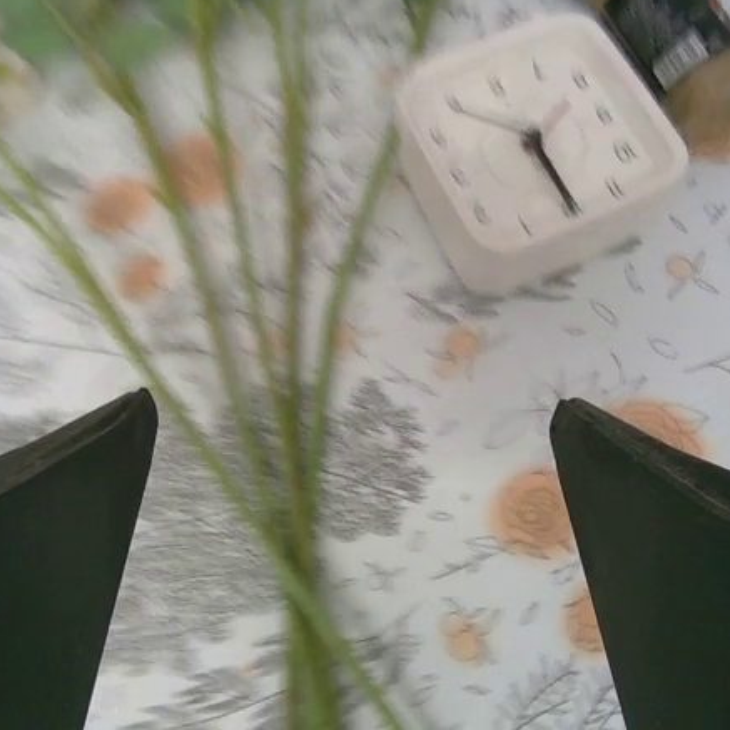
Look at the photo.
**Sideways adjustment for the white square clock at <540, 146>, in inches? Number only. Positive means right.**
2.7

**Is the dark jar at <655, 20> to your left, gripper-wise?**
No.

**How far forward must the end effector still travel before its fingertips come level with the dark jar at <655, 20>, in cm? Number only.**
16.9

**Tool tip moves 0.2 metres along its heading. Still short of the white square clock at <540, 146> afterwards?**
No.

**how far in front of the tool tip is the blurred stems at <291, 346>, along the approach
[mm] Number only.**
82

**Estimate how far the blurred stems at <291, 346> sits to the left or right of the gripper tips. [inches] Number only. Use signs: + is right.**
-1.0

